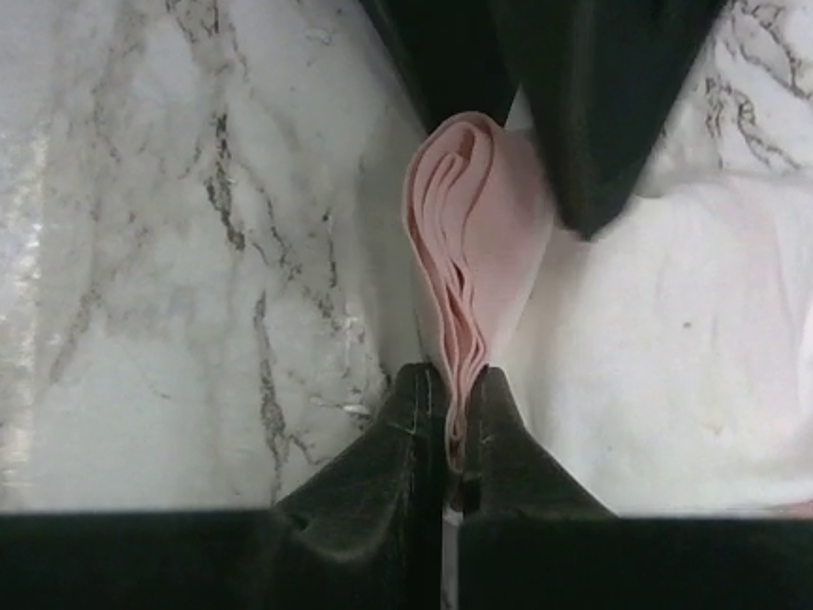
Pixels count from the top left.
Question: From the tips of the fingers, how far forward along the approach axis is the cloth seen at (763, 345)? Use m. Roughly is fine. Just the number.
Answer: 0.02

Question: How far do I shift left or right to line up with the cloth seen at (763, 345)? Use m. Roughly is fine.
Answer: right: 0.07

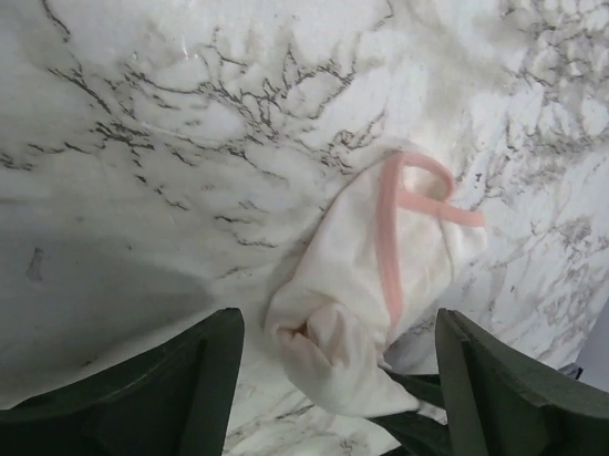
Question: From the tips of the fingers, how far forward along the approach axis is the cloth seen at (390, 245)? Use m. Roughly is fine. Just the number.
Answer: 0.05

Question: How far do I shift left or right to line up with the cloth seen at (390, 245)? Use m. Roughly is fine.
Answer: right: 0.02

